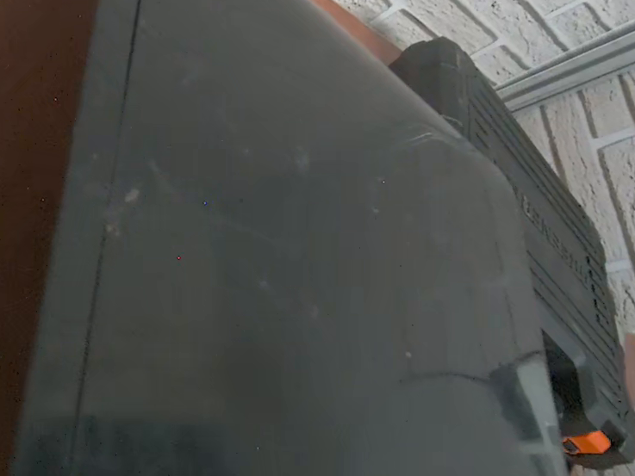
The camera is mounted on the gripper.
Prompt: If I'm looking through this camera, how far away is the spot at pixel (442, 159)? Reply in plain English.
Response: Its depth is about 20.6cm.

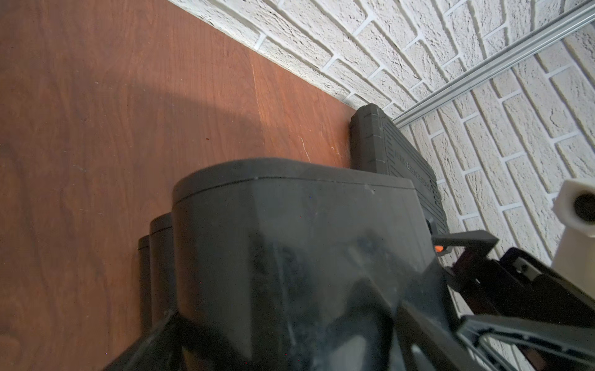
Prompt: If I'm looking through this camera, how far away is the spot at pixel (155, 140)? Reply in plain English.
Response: Its depth is about 22.9cm.

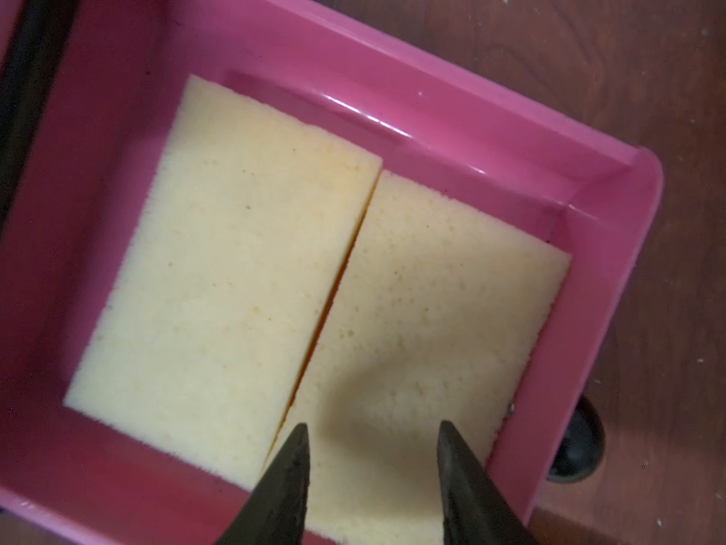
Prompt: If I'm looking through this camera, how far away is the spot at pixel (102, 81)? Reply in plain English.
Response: Its depth is about 10.7cm.

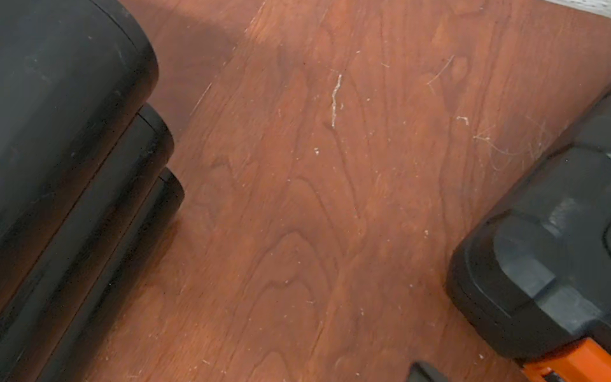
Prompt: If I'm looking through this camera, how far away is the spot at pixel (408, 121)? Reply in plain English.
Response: Its depth is about 36.6cm.

